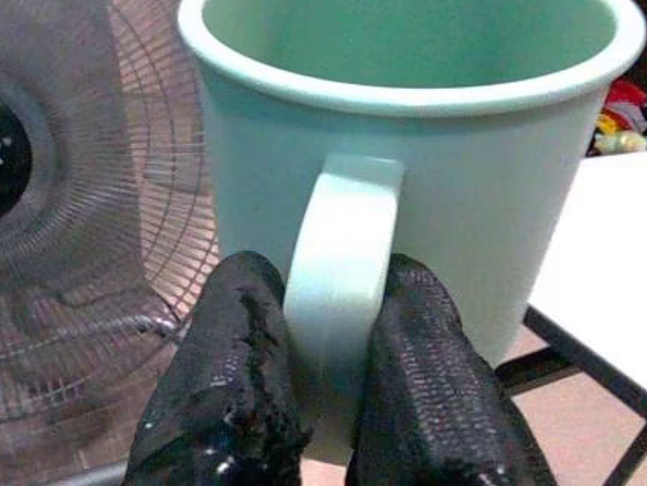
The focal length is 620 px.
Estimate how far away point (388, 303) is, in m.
0.079
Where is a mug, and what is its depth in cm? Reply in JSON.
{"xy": [400, 95], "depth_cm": 8.0}
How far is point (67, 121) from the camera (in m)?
0.409
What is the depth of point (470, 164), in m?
0.089
